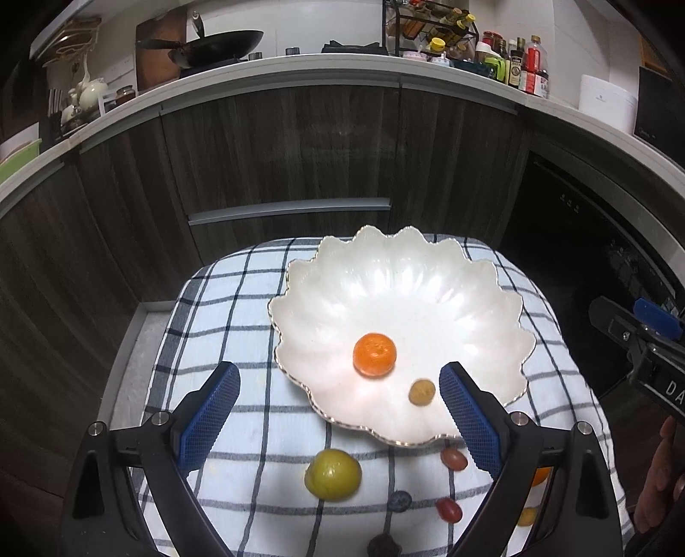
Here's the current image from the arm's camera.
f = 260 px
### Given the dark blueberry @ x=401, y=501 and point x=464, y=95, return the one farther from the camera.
Point x=464, y=95

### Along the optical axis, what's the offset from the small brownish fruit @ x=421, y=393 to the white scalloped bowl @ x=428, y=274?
About 12.0 cm

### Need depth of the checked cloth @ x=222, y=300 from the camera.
About 34.6 cm

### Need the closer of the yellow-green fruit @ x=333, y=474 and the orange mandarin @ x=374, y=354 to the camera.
The yellow-green fruit

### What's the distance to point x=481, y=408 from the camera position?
About 7.3 cm

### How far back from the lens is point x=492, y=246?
About 79.8 cm

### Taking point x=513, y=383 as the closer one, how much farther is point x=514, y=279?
About 17.0 cm

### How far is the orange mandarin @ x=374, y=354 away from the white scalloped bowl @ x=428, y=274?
About 16.2 cm

